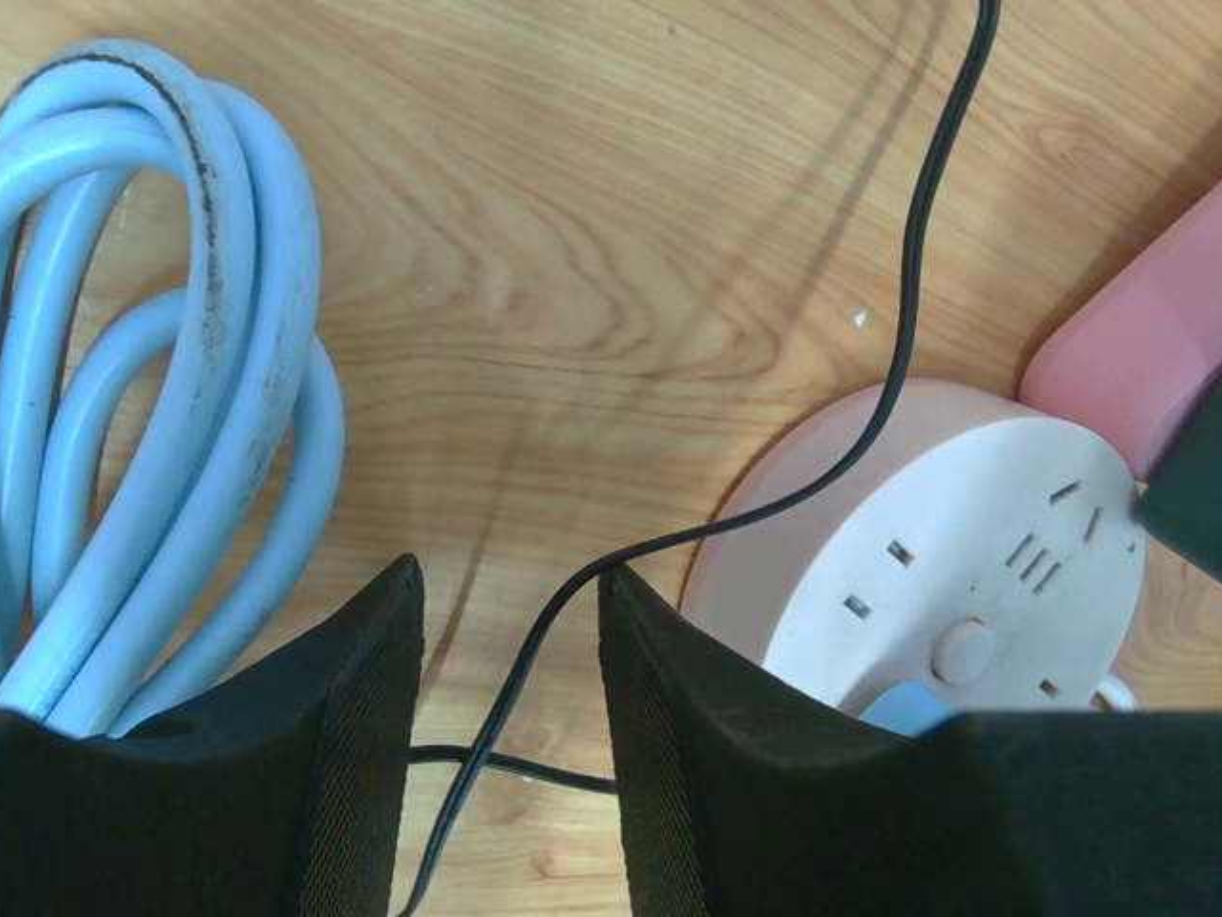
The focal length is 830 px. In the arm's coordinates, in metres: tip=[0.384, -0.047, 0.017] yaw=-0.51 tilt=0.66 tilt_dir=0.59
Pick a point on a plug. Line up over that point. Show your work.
Plug: pixel (1221, 507)
Spot straight below the gripper: (490, 552)
Error right in the image ≈ 0.128 m
Error up in the image ≈ 0.012 m
Image right, in the arm's axes = (cos(yaw), sin(yaw)) = (cos(-0.51), sin(-0.51)) = (0.873, -0.488)
Image up, in the arm's axes = (-sin(yaw), cos(yaw)) = (0.488, 0.873)
Move = error right × image right + error up × image up = 0.128 × (0.873, -0.488) + 0.012 × (0.488, 0.873) = (0.118, -0.052) m
New position = tip + move = (0.384, -0.047) + (0.118, -0.052) = (0.502, -0.099) m
Length of the move = √(0.118² + (-0.052)²) = 0.129 m
Lined up before the move (within 0.02 m)? 0.129 ≥ 0.02, so no
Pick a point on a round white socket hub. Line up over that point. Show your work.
Round white socket hub: pixel (946, 577)
Spot straight below the gripper: (490, 552)
Error right in the image ≈ 0.083 m
Error up in the image ≈ -0.004 m
Image right, in the arm's axes = (cos(yaw), sin(yaw)) = (cos(-0.51), sin(-0.51)) = (0.873, -0.488)
Image up, in the arm's axes = (-sin(yaw), cos(yaw)) = (0.488, 0.873)
Move = error right × image right + error up × image up = 0.083 × (0.873, -0.488) + (-0.004) × (0.488, 0.873) = (0.071, -0.044) m
New position = tip + move = (0.384, -0.047) + (0.071, -0.044) = (0.455, -0.091) m
Length of the move = √(0.071² + (-0.044)²) = 0.084 m
Lined up before the move (within 0.02 m)? 0.084 ≥ 0.02, so no
